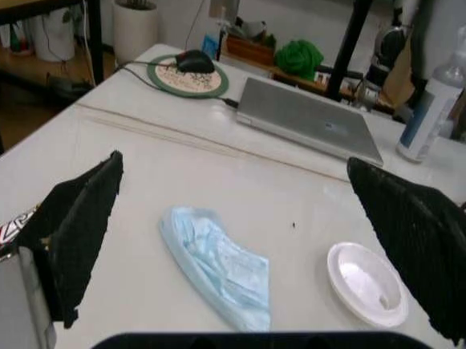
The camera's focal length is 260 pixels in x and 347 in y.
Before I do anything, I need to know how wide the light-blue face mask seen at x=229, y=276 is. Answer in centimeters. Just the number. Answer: 7.4
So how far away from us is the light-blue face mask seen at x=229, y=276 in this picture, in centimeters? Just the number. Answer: 31.4
